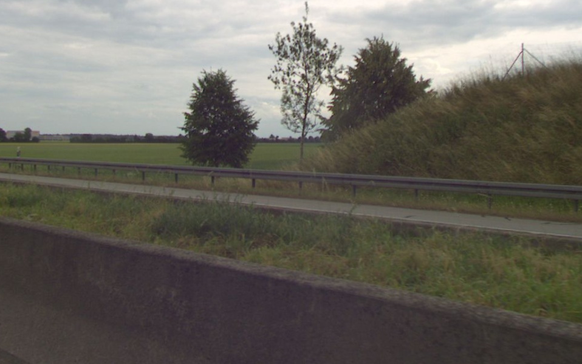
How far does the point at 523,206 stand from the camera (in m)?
15.2

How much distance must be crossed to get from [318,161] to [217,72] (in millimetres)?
14208

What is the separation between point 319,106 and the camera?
93.9 ft

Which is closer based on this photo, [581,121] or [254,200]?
[254,200]

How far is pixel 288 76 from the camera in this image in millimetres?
27682

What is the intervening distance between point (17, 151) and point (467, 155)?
22.1 metres

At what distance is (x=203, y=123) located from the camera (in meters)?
35.5

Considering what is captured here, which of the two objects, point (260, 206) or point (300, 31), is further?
point (300, 31)

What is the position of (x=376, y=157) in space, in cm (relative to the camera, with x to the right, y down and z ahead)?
(312, -89, 2237)

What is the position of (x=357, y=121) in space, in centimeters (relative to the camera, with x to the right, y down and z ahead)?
(372, -333, 3438)

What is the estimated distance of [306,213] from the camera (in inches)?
557

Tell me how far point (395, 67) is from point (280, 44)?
11.1 meters

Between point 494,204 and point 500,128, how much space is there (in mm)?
4315

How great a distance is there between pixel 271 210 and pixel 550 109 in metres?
11.6

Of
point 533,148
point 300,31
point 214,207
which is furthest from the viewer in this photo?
point 300,31

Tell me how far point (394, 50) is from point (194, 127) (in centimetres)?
1275

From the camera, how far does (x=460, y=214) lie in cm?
1502

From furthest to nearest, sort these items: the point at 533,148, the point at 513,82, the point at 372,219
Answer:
the point at 513,82
the point at 533,148
the point at 372,219

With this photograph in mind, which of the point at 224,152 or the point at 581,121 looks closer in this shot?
the point at 581,121

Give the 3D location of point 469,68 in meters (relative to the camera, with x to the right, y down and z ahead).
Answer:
(7.47, -4.64, 25.78)

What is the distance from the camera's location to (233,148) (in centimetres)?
3670

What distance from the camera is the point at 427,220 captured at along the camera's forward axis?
13.5 m

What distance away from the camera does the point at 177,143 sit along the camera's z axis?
1418 inches
